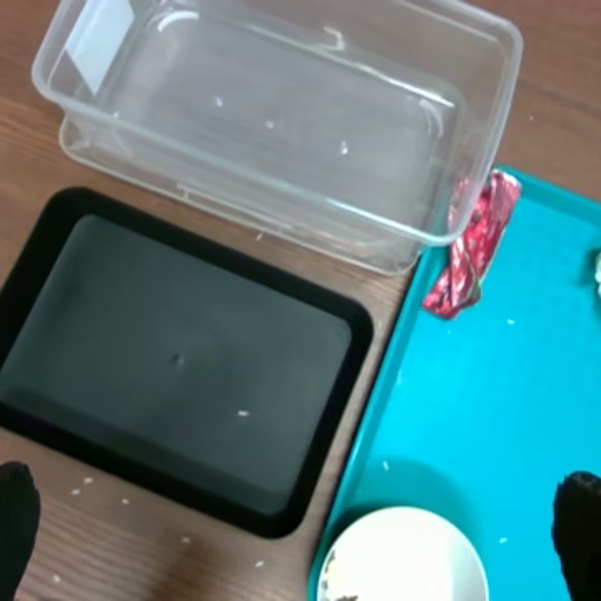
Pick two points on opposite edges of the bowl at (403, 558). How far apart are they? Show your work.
Actual size ~ 10.9 cm
Opposite edges: (328, 554), (476, 554)
Size in pixels = 476 - 328 = 148 px
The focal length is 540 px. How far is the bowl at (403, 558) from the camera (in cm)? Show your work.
Depth = focal length * actual size / size in pixels = 540 * 10.9 / 148 = 39.8 cm
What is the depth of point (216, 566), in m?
0.404
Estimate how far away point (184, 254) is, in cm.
44.6
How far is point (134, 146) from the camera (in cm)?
39.9
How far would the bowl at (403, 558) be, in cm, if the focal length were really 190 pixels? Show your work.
Depth = focal length * actual size / size in pixels = 190 * 10.9 / 148 = 14.0 cm
